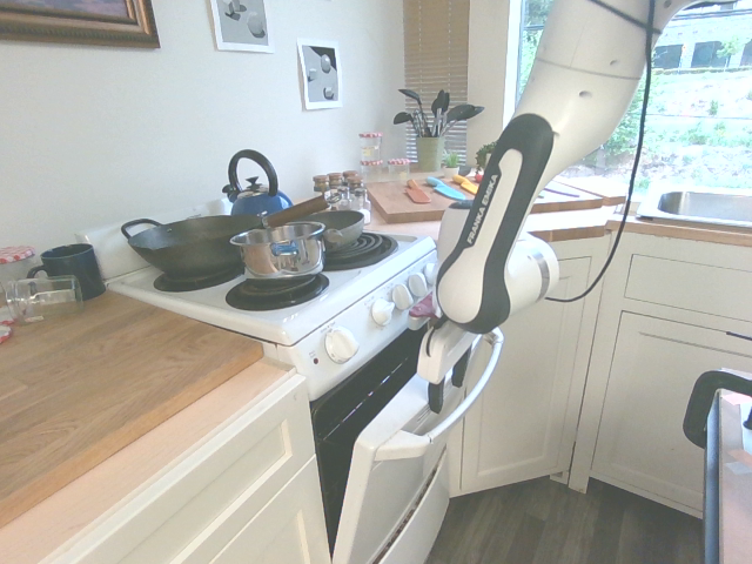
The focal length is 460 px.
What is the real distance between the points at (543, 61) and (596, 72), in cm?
5.8
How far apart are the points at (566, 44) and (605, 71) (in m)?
0.047
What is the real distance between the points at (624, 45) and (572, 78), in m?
0.051
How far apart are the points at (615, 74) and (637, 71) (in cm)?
2.9
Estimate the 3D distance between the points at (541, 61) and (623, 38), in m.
0.079
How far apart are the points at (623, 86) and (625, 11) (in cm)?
6.7
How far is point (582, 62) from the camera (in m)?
0.461
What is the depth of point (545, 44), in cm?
48.9
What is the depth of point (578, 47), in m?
0.458
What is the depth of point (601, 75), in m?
0.461
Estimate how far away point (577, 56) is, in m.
0.461
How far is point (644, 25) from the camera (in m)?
0.446
